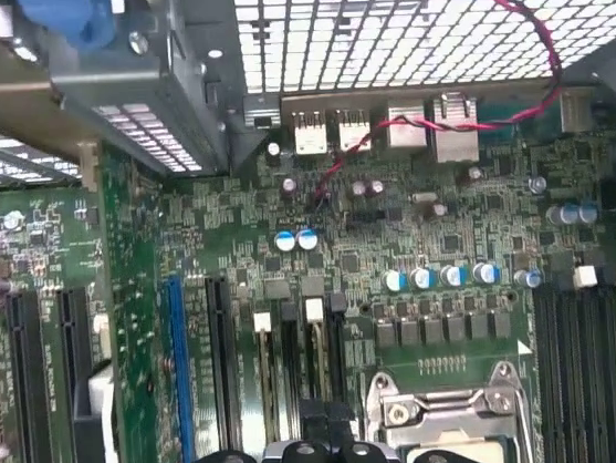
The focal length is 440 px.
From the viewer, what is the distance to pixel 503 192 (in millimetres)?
199

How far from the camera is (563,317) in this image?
19.4 cm

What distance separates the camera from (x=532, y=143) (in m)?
0.201

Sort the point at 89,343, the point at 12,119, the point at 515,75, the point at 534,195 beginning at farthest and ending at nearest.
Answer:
1. the point at 534,195
2. the point at 89,343
3. the point at 515,75
4. the point at 12,119

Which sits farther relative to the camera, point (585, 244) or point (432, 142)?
point (585, 244)

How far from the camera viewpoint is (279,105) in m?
0.163

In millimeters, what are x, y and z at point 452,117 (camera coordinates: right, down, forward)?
(54, -43, 168)

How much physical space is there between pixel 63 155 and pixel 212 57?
53 mm

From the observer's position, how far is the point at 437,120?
0.168m

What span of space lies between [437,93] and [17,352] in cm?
19.4

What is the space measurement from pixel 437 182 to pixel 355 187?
0.135 ft

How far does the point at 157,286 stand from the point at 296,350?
6.5 cm

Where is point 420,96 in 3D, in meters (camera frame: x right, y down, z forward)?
(0.042, -0.050, 0.166)

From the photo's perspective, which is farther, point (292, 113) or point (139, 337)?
point (292, 113)

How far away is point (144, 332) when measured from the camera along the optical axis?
0.138m

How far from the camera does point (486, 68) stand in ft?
0.490

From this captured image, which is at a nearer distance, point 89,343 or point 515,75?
point 515,75

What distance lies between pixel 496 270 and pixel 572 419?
0.255ft

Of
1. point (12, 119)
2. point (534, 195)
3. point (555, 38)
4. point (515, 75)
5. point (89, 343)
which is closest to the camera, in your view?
point (12, 119)

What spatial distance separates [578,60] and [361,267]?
0.353 ft

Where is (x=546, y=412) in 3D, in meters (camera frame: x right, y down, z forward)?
(0.108, 0.082, 0.196)

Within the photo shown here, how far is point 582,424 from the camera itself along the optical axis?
19.6 cm

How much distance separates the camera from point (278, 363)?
186 millimetres
